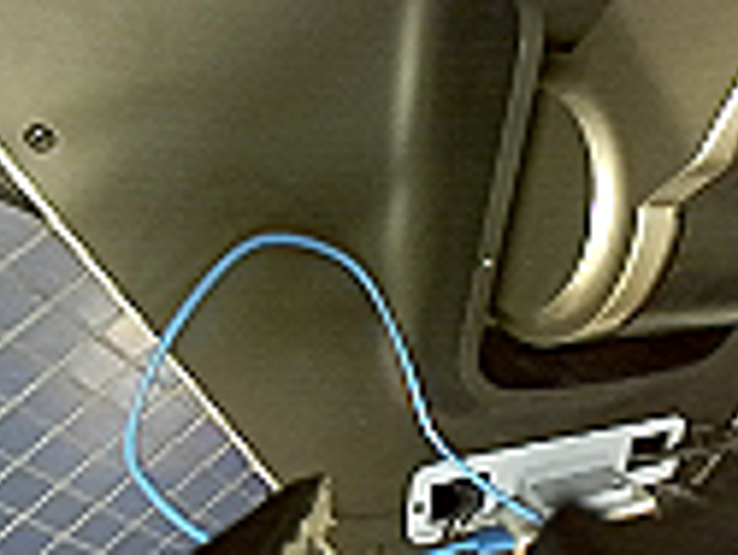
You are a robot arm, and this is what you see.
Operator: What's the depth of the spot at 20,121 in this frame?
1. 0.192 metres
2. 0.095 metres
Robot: 1. 0.192 metres
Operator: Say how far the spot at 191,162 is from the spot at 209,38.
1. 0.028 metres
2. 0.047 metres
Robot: 2. 0.047 metres
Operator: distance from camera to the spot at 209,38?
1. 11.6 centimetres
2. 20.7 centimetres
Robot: 2. 20.7 centimetres
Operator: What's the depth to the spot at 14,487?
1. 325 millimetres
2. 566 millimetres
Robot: 2. 566 millimetres
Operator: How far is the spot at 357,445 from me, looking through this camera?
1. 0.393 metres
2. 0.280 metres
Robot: 2. 0.280 metres
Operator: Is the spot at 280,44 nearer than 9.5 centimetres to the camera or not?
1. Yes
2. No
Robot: 2. No
